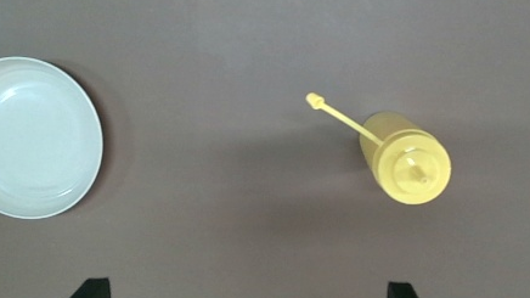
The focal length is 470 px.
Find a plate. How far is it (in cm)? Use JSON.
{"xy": [22, 133], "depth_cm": 58.3}
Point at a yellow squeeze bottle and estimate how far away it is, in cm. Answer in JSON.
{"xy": [406, 157], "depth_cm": 39.1}
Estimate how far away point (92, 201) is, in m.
0.595
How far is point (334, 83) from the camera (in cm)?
55.6
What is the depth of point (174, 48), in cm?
56.2
